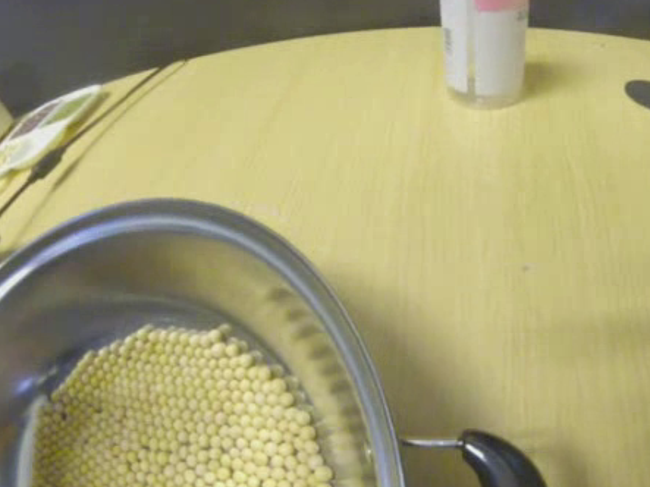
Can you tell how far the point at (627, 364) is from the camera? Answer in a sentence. In this image, the depth of the point at (627, 364) is roughly 0.197 meters.
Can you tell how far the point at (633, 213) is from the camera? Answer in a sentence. In this image, the depth of the point at (633, 213) is roughly 0.261 meters.
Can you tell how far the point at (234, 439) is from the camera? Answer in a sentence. In this image, the depth of the point at (234, 439) is roughly 0.221 meters.
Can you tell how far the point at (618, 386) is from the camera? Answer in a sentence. In this image, the depth of the point at (618, 386) is roughly 0.190 meters.
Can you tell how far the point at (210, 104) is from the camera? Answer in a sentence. In this image, the depth of the point at (210, 104) is roughly 0.438 meters.
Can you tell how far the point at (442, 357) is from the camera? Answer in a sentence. In this image, the depth of the point at (442, 357) is roughly 0.224 meters.
